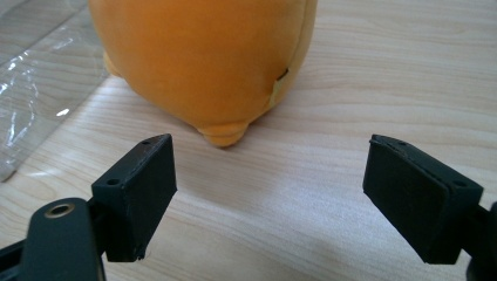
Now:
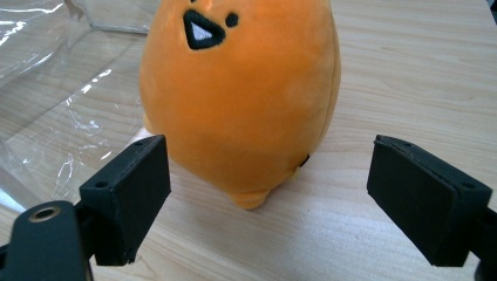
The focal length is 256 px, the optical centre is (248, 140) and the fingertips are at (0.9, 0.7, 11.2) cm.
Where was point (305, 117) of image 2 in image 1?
[279, 8]
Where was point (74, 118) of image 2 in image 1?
[29, 73]
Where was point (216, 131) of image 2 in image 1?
[175, 34]
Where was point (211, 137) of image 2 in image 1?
[170, 43]
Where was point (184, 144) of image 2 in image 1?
[145, 60]
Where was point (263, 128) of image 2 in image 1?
[229, 25]
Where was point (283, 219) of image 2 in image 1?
[264, 156]
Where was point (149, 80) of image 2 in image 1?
out of view
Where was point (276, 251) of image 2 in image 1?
[262, 189]
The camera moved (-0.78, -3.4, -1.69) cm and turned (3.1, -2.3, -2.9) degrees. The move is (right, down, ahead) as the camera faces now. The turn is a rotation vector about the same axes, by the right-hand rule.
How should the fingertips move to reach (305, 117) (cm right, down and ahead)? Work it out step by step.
Match in image 1: (279, 8)
Lens distortion: small
With the camera's turn undone = (279, 8) rotated by (-3.1, 2.3, 2.9) degrees = (295, 26)
Disparity in y = 26 - 117 = -91 px
Pixels from centre = 26 - 140 = -114 px
Depth = (focal length * move down - pixels from centre * move ahead) / disparity = (256 * (-3.4) - (-114) * (-1.69)) / (-91) = (-870.4 - 192.66) / (-91) = -1063.06 / (-91) = 11.7 cm
Right of the camera = (x - centre x) * depth / focal length = (305 - 248) * 11.7 / 256 = 2.6 cm
Down from the camera = (y - centre y) * depth / focal length = (117 - 140) * 11.7 / 256 = -1.1 cm
Offset = (right, down, depth) - fingertips = (2.6, -1.1, 11.7) - (0.9, 0.7, 11.2) = (1.7, -1.8, 0.5) cm
Between the fingers? maybe
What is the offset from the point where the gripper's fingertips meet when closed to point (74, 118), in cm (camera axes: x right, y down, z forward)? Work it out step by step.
Match in image 1: (29, 73)
Lens distortion: small
With the camera's turn undone = (29, 73) rotated by (-3.1, 2.3, 2.9) degrees = (52, 79)
Disparity in y = 79 - 118 = -39 px
Pixels from centre = 79 - 140 = -61 px
Depth = (focal length * move down - pixels from centre * move ahead) / disparity = (256 * (-3.4) - (-61) * (-1.69)) / (-39) = (-870.4 - 103.09) / (-39) = -973.49 / (-39) = 25.0 cm
Right of the camera: about -17.2 cm
Down from the camera: about -2.1 cm
Offset = (right, down, depth) - fingertips = (-17.2, -2.1, 25.0) - (0.9, 0.7, 11.2) = (-18.1, -2.8, 13.8) cm
Between the fingers? no
